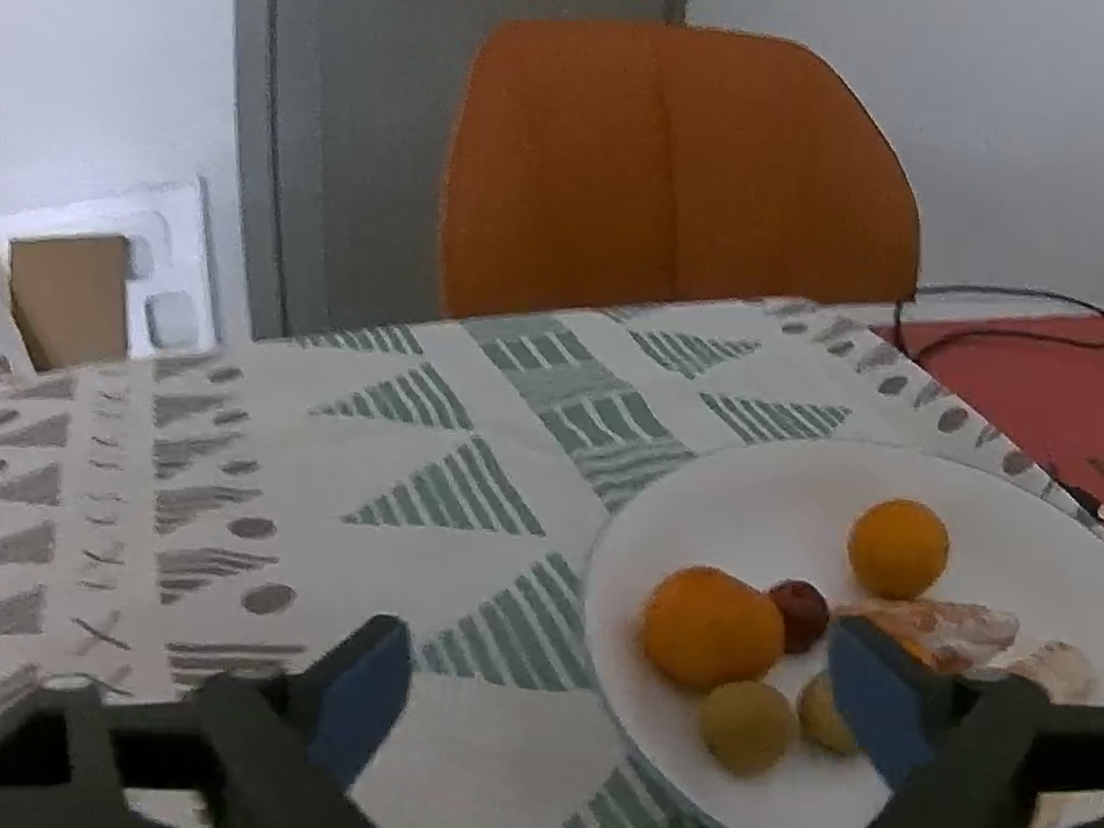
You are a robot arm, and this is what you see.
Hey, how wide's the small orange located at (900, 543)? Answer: 3.8 cm
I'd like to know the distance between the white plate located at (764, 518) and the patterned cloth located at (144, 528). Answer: 24.4 cm
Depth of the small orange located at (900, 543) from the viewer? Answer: 29.8 cm
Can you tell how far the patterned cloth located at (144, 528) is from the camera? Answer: 30.6 cm
